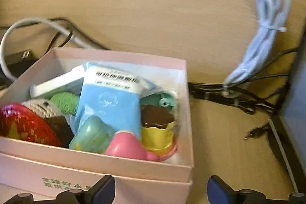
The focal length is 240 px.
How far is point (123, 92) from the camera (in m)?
0.24
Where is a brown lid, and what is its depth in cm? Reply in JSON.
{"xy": [157, 123], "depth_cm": 23.5}
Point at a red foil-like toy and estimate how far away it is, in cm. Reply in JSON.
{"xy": [26, 126], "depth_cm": 18.3}
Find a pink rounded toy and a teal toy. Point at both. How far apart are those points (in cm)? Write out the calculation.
Pink rounded toy: at (125, 146), depth ≈ 18.6 cm
Teal toy: at (91, 133), depth ≈ 19.2 cm
Difference in the image plane ≈ 3.1 cm
Depth difference = 19.2 − 18.6 = 0.6 cm
Distance = √(difference in the image plane² + depth difference²) = √(3.1² + 0.6²) = 3.2 cm
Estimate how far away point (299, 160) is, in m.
0.23
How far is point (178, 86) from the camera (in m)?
0.33
